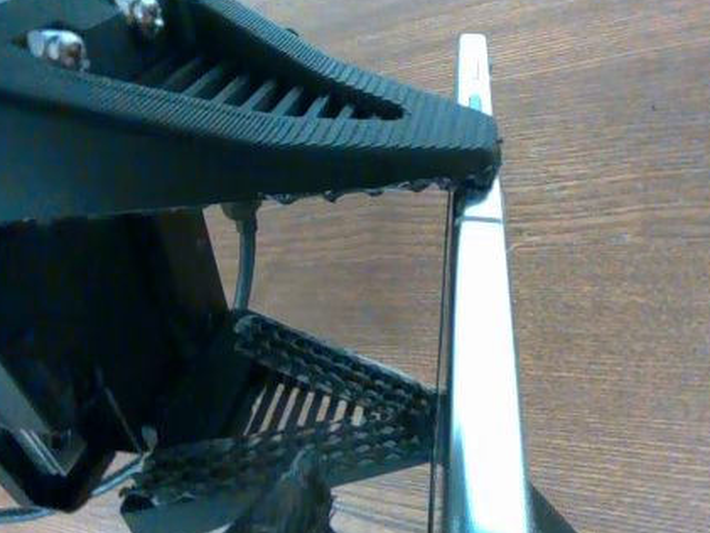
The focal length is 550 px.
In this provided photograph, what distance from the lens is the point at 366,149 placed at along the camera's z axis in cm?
7.5

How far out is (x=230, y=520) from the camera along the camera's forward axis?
128mm

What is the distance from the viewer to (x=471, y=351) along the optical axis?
0.076 metres

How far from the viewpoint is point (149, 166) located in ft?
0.239

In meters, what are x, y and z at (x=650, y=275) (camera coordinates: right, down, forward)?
(0.139, 0.004, 0.246)

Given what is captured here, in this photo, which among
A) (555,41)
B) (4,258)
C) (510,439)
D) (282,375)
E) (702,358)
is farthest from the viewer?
(555,41)

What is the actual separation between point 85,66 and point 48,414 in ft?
0.204

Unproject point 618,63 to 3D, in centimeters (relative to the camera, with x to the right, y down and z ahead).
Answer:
(14.3, -11.1, 28.7)

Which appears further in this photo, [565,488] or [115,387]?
[565,488]

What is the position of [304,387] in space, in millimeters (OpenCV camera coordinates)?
(-13, 32, 149)

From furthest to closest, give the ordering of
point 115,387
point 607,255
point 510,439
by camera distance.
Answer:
point 607,255 > point 115,387 > point 510,439

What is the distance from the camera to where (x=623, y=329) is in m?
0.245

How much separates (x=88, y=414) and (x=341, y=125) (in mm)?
94

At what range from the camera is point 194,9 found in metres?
0.098

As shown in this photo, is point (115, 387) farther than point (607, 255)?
No

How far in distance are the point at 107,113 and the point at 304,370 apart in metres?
0.095

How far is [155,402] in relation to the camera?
0.474 feet

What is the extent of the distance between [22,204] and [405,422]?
92 millimetres

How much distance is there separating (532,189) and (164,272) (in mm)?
212

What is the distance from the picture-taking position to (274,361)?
15.4cm

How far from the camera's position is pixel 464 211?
79 mm

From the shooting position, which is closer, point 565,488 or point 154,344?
point 154,344
